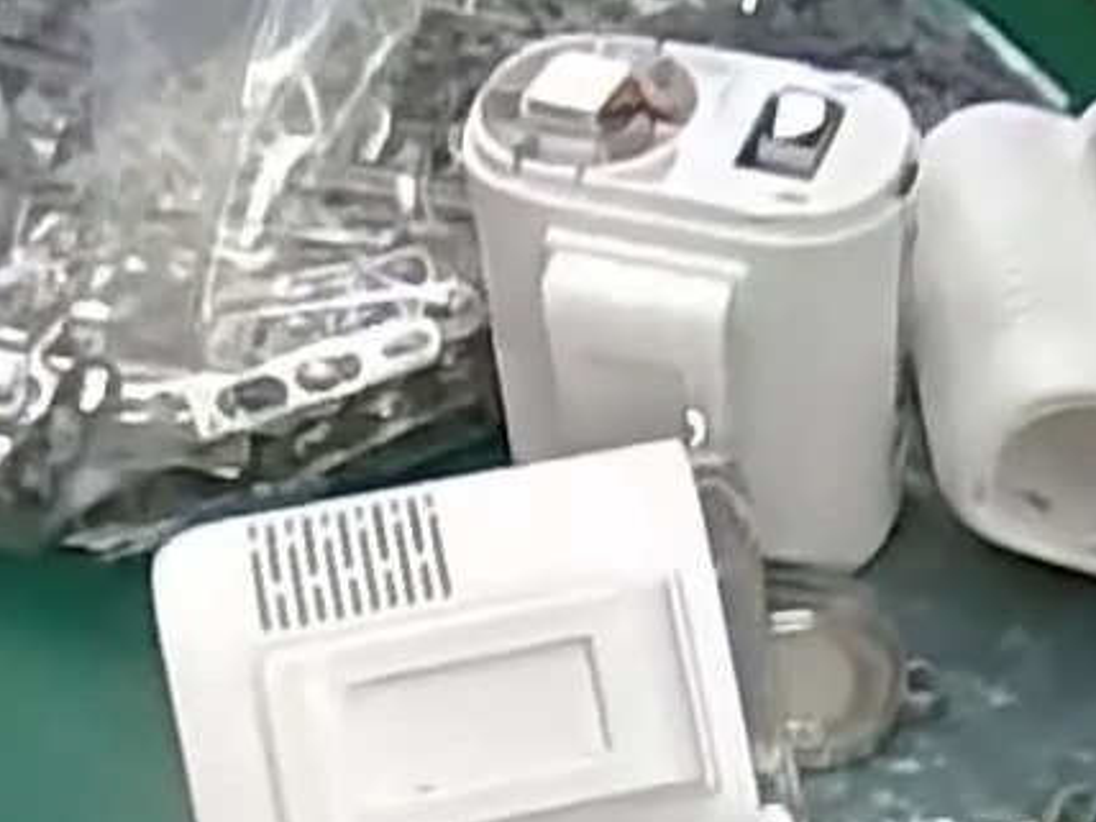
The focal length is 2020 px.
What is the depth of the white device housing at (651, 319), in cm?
31.8
